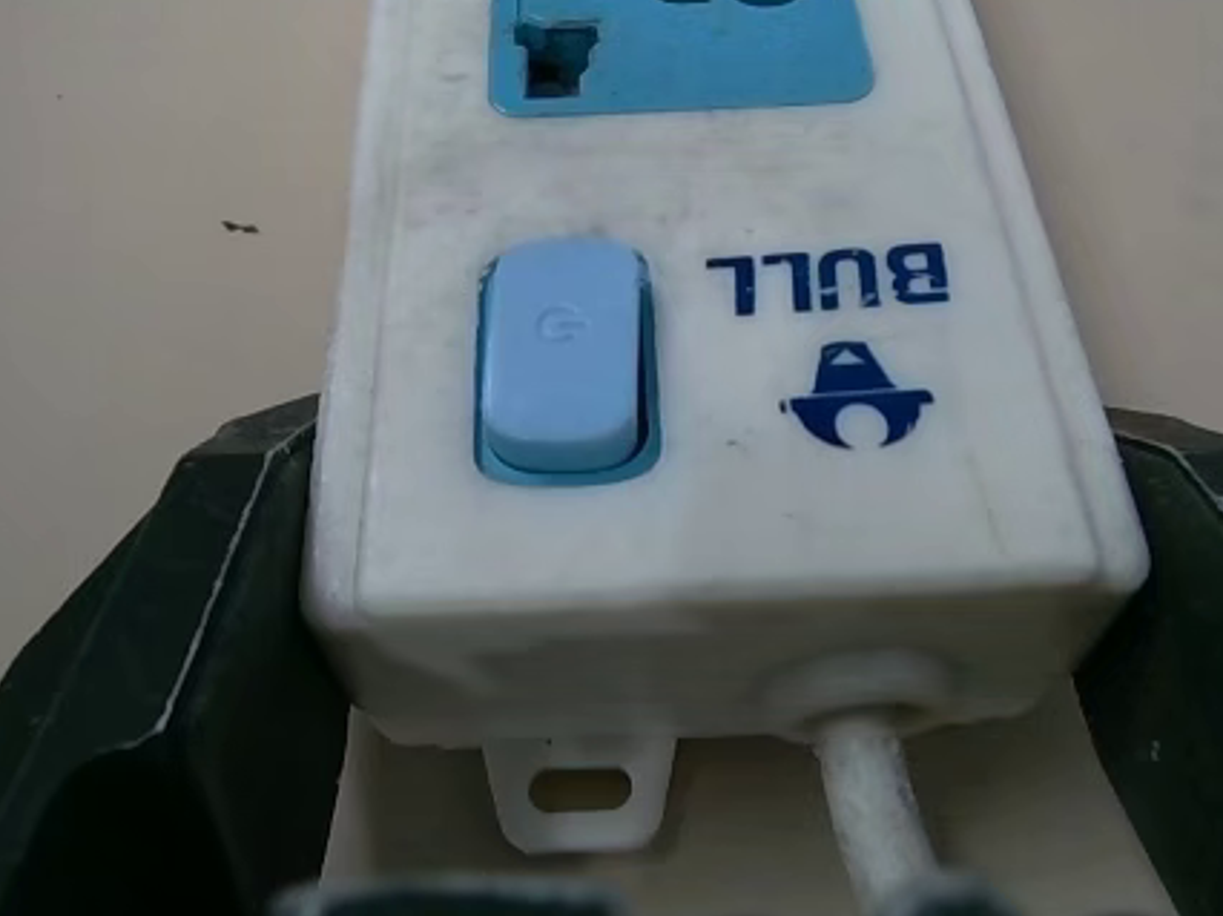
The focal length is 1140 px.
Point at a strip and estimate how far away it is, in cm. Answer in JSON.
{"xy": [693, 211], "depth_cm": 8.4}
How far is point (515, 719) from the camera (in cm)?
7.9
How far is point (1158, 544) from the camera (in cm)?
7.3
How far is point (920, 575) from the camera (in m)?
0.069
